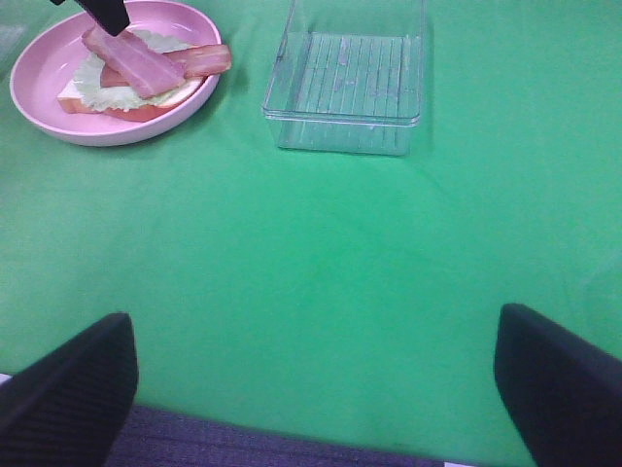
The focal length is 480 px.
Question: From where this photo was taken, how far away is pixel (273, 404), in metres? No need to be exact. Number only.
Answer: 0.31

Question: Could you estimate how far pixel (365, 284) is from the camera, in metres? No need to be exact. Number only.
Answer: 0.35

Question: Estimate the true distance between pixel (543, 332) and pixel (57, 391). (in metres) No need to be exact. Number only.
Answer: 0.09

Question: Compute the depth of pixel (320, 58) in camera coordinates. (in metres) No need to be exact. Number only.
Answer: 0.49

Question: How far does the camera sit from pixel (76, 114), in metres? No need to be exact. Number only.
Answer: 0.46

Question: Give me the depth of pixel (13, 46). (in metres) No need to be exact. Number only.
Answer: 0.54

Question: Where along the depth axis is pixel (57, 391), counting from the camera, in metres? No need to be exact. Number only.
Answer: 0.09

